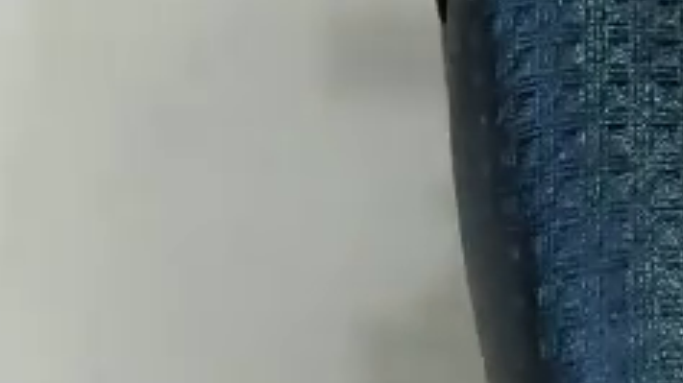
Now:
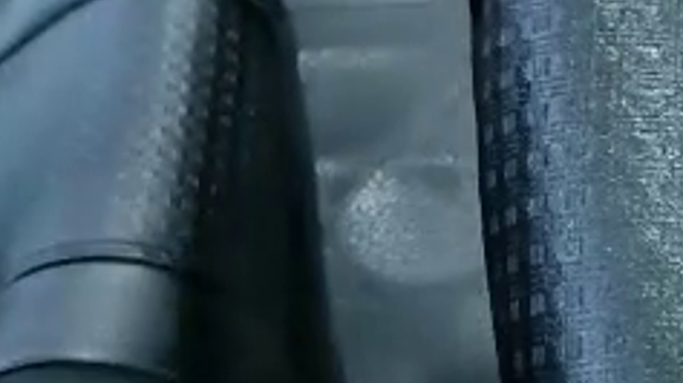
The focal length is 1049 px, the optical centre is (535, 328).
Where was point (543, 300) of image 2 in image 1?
moved
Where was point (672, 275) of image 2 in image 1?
moved
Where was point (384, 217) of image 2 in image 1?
out of view
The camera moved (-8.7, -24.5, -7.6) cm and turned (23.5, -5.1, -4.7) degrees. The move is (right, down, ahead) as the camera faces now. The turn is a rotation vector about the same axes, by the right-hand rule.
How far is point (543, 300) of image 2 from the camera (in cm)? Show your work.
Same point in image 1: it moved, so can't triangulate
Estimated depth ≈ 12.0 cm
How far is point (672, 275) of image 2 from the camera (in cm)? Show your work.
Same point in image 1: it moved, so can't triangulate
Estimated depth ≈ 11.2 cm
